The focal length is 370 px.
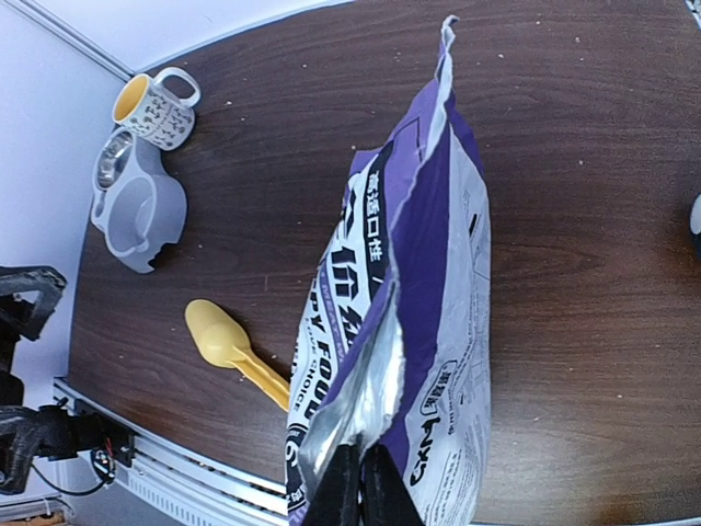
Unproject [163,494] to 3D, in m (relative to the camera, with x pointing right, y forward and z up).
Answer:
(-0.292, 0.434, -0.356)

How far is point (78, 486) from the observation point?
1.670 feet

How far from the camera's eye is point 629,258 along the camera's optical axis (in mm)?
306

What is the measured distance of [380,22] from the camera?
47.2 centimetres

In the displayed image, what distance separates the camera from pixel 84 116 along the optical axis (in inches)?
25.24

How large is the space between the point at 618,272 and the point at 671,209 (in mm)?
101

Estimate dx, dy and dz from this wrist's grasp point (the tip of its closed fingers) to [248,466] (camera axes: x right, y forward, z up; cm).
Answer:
(-13.6, 30.8, -20.1)

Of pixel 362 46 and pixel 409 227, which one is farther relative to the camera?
pixel 362 46

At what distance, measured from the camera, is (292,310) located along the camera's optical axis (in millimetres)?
421

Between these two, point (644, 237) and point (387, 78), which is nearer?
point (644, 237)

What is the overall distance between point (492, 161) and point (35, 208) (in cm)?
81.1

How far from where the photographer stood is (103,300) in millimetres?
558

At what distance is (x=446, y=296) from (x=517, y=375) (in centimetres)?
26.7

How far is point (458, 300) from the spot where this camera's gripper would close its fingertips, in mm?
59

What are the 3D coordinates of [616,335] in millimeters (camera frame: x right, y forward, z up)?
(254, 297, -74)

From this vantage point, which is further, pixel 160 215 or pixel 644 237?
pixel 160 215

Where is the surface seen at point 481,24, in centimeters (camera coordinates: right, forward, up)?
(17.0, 41.6, 32.1)

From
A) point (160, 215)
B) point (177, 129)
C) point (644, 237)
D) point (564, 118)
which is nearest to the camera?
point (644, 237)

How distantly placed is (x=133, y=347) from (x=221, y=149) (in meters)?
0.342

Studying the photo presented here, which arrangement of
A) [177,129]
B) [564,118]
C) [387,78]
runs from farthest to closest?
[177,129] > [387,78] > [564,118]

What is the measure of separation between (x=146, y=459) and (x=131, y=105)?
558 millimetres

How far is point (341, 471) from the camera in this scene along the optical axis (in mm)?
75

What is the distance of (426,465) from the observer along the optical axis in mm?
114

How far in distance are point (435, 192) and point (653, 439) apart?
0.370 m

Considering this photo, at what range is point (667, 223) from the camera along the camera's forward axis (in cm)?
29.5

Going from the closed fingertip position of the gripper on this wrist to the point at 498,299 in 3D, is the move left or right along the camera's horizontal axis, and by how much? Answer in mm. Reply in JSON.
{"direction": "right", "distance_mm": 139}

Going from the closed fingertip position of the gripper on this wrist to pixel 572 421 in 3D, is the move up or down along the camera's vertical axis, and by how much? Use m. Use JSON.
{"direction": "down", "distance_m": 0.102}
